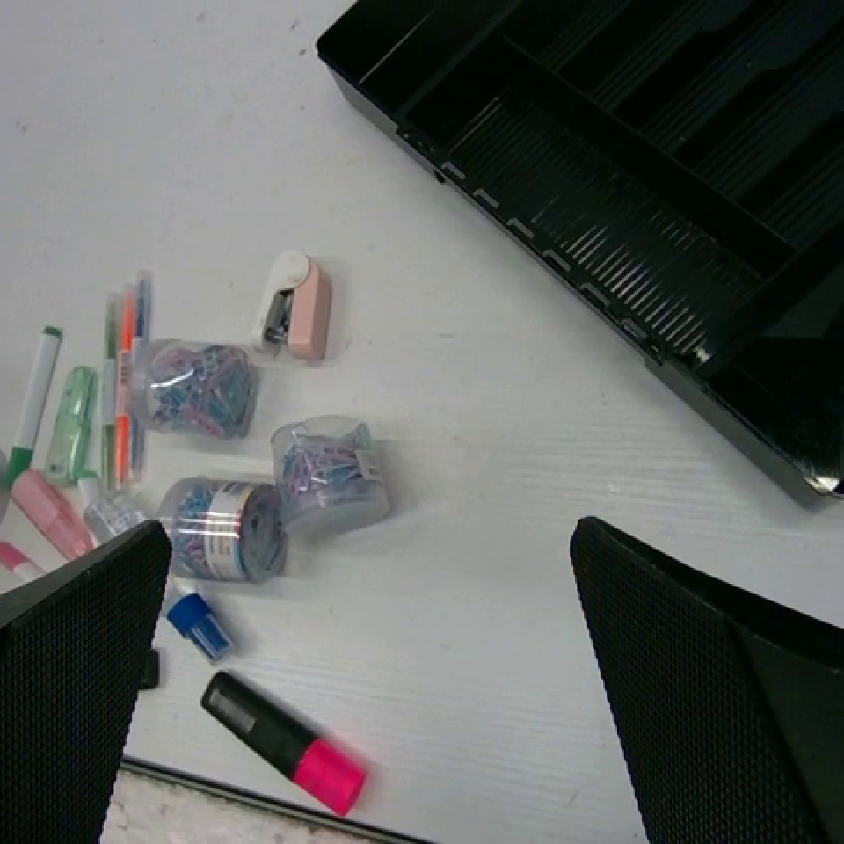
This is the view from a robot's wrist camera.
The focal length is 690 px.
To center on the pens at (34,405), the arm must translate left.
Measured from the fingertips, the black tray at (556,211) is 305 millimetres away.
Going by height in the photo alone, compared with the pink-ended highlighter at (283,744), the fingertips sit higher.
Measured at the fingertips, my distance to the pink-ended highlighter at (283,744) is 271 millimetres.
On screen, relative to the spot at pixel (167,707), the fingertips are higher.
